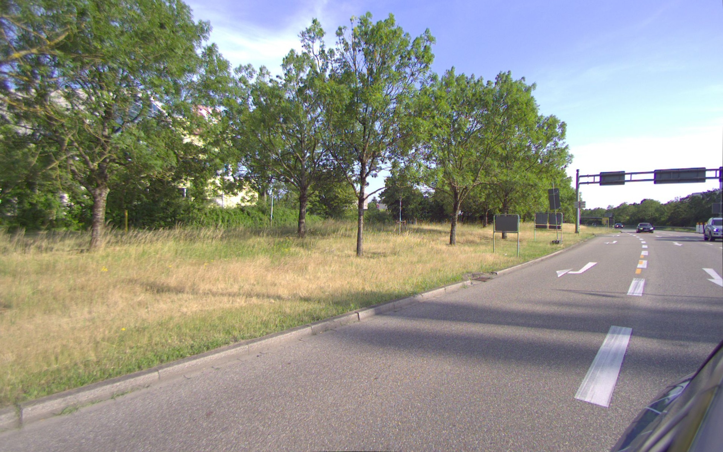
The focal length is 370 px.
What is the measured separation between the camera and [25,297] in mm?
6631

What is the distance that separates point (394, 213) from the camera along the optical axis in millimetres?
49726

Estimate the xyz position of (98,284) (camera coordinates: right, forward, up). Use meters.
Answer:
(-5.34, 7.72, -1.26)

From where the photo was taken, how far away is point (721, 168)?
3750 centimetres

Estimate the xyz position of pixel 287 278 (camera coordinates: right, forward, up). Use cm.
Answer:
(-170, 918, -133)

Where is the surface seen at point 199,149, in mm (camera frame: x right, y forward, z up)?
(-6214, 14814, 2745)

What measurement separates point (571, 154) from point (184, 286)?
26.8 m

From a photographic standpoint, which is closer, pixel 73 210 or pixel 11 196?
pixel 11 196

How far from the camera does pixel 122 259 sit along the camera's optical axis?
34.2 feet

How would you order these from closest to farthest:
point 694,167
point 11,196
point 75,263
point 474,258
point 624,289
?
1. point 624,289
2. point 75,263
3. point 474,258
4. point 11,196
5. point 694,167

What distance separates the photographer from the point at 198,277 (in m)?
8.60

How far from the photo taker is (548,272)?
35.5 ft

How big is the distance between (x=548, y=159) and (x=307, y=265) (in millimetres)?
20336

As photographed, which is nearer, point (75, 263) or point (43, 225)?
point (75, 263)

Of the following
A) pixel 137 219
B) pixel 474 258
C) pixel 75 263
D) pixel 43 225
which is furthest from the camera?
pixel 137 219

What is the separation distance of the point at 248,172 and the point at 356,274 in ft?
49.9

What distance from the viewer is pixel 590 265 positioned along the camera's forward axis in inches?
491

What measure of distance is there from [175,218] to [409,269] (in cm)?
2366

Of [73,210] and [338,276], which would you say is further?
[73,210]

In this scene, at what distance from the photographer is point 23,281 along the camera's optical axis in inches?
309

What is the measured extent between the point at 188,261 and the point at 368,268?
205 inches

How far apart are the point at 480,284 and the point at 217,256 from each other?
27.9 feet

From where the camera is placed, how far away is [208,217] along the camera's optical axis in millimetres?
29883
